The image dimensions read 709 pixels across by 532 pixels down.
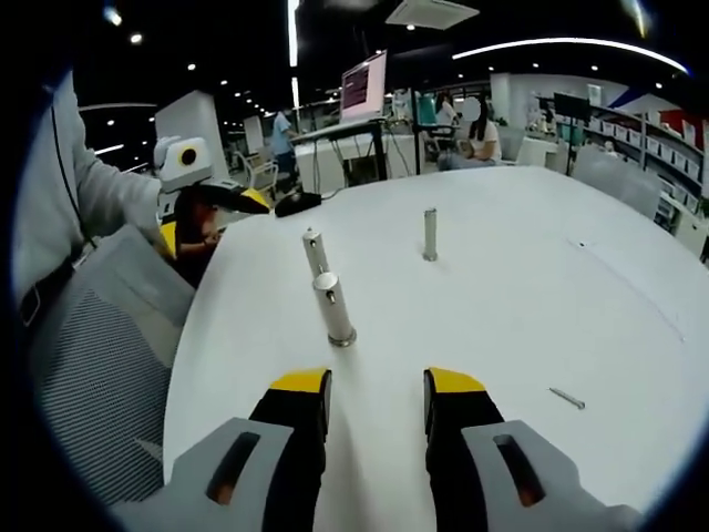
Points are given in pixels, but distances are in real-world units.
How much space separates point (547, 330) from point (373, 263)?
0.698 ft

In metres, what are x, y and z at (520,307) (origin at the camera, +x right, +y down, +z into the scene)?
(0.151, 0.039, 0.195)

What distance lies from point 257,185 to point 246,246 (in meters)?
2.610

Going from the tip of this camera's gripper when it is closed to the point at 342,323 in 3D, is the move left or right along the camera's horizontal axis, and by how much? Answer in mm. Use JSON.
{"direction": "left", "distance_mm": 23}

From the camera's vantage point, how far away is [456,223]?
14.00 inches

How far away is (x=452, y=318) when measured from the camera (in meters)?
0.202

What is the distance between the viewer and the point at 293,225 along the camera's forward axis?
0.432m

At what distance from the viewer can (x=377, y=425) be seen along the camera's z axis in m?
0.132

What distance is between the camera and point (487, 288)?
0.226 m

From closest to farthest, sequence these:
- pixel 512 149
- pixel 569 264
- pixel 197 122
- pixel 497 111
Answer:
pixel 569 264 < pixel 512 149 < pixel 197 122 < pixel 497 111

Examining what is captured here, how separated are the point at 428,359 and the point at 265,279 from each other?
0.745 feet

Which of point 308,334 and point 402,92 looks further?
point 402,92

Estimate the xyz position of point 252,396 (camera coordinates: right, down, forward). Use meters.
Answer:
(-0.095, 0.105, 0.154)

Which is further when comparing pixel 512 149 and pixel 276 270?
pixel 512 149

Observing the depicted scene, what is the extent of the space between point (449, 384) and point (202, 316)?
0.292 metres

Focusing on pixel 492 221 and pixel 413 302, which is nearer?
pixel 413 302

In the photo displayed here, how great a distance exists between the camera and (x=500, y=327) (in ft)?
0.598

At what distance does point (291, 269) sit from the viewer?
303 mm

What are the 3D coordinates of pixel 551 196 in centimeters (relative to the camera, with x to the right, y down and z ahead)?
(46.8, -18.2, 44.3)

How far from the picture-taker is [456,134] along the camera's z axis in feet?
7.221

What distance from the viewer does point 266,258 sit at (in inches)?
13.29

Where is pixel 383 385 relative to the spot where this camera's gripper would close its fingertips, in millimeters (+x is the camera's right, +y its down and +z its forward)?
(8, 25, 32)

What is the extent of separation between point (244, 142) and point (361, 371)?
245.83 inches

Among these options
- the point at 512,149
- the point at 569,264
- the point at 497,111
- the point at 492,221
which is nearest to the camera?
the point at 569,264

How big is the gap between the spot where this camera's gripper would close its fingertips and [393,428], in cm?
4.6

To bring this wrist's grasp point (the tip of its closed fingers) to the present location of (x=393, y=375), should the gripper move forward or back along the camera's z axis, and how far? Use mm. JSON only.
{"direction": "forward", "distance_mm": 38}

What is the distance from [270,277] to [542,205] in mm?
545
